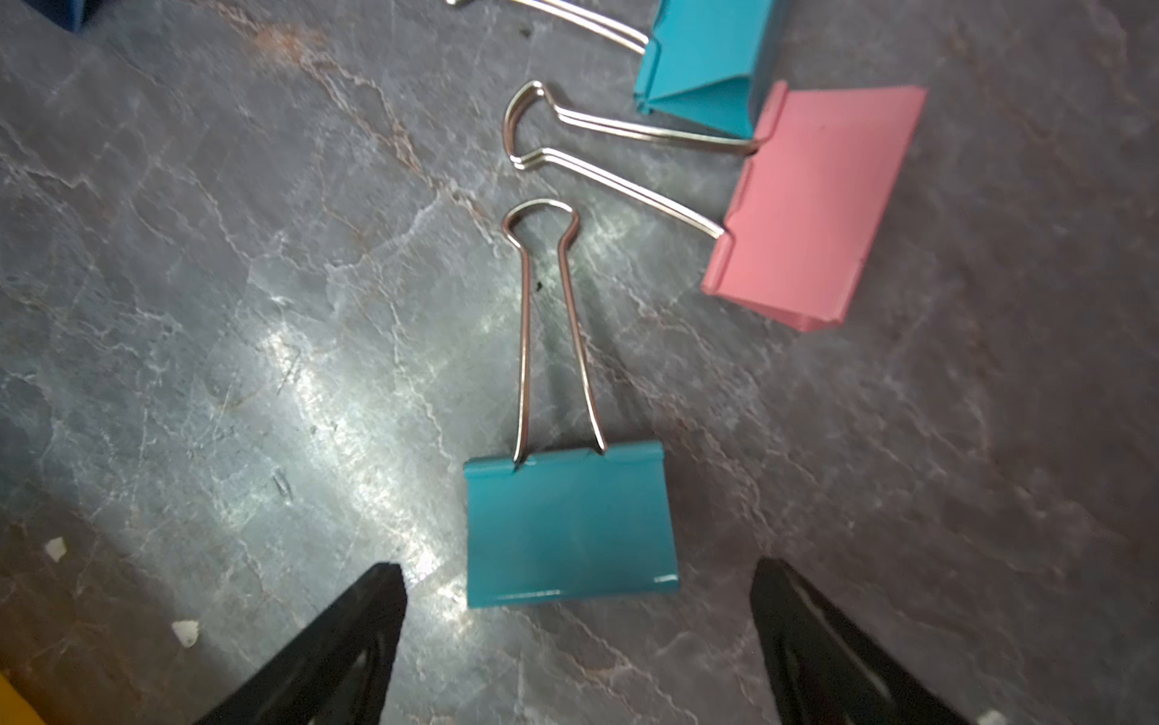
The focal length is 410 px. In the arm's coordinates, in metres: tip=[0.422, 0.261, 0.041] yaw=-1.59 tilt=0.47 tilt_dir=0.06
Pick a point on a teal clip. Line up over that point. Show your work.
Teal clip: pixel (569, 502)
Spot straight below the gripper: (575, 583)
Gap right in the image ≈ -0.002 m
Gap up in the image ≈ 0.017 m
Image right, in the arm's axes = (cos(yaw), sin(yaw)) = (cos(-1.59), sin(-1.59)) = (-0.019, -1.000)
Image up, in the arm's axes = (-sin(yaw), cos(yaw)) = (1.000, -0.019)
Move = gap right × image right + gap up × image up = -0.002 × (-0.019, -1.000) + 0.017 × (1.000, -0.019) = (0.017, 0.002) m
Goal = tip + move = (0.422, 0.261) + (0.017, 0.002) = (0.439, 0.263) m
Length of the move = √(0.017² + 0.002²) = 0.017 m
Lined up before moving (within 0.02 m)? 0.017 < 0.02, so yes
